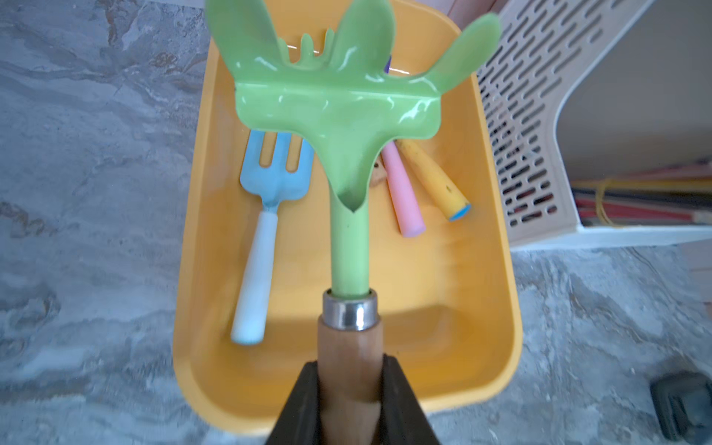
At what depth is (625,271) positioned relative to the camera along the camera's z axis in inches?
13.70

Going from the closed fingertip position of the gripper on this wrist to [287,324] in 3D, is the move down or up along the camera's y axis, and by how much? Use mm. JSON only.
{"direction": "down", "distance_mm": 28}

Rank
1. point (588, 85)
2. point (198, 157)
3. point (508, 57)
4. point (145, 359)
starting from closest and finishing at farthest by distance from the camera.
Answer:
1. point (198, 157)
2. point (145, 359)
3. point (588, 85)
4. point (508, 57)

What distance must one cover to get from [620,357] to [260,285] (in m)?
0.44

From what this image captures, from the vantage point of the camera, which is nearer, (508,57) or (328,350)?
(328,350)

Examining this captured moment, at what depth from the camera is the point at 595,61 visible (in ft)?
0.67

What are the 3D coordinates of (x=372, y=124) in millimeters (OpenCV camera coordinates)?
(7, -32, 83)

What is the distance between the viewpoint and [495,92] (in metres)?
0.29

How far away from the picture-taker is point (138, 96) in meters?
0.23

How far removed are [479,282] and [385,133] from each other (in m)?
0.19

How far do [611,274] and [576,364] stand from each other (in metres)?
0.14

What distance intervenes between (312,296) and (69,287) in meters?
0.18

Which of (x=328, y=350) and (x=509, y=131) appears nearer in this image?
(x=328, y=350)

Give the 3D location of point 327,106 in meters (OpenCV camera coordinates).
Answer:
(-0.007, -0.037, 0.080)

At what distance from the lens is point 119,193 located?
0.21 meters

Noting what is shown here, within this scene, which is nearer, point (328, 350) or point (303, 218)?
point (328, 350)

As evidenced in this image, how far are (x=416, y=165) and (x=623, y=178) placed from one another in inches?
6.58

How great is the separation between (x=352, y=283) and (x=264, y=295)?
0.14 metres

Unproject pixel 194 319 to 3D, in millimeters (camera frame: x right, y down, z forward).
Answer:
(-94, 52, 151)

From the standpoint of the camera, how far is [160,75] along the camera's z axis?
0.806ft

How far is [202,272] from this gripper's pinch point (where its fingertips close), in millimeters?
120

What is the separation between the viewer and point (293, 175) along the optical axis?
0.24 meters

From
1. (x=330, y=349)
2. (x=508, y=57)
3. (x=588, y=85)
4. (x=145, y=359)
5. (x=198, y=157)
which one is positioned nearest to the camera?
(x=330, y=349)

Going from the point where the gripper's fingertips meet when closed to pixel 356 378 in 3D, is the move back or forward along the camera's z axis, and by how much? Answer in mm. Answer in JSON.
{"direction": "back", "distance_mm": 23}

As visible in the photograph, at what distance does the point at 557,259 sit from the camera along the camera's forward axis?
31.9cm

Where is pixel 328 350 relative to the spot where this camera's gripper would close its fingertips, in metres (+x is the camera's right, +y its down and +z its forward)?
(-0.007, -0.016, -0.021)

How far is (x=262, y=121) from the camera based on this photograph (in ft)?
0.26
